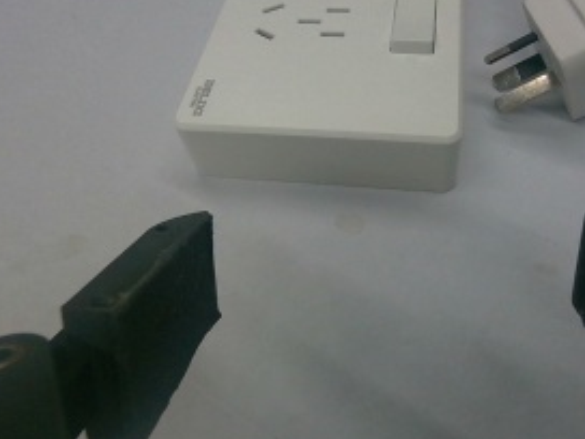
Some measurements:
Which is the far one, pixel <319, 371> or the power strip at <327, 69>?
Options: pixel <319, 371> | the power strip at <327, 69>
the power strip at <327, 69>
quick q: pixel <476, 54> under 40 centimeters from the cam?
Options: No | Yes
Yes
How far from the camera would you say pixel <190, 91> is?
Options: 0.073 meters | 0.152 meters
0.152 meters
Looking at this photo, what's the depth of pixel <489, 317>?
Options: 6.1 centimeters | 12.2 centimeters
12.2 centimeters
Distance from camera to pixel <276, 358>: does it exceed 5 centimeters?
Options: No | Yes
Yes
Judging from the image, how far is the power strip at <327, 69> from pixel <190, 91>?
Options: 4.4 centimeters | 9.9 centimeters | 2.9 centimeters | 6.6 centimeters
4.4 centimeters
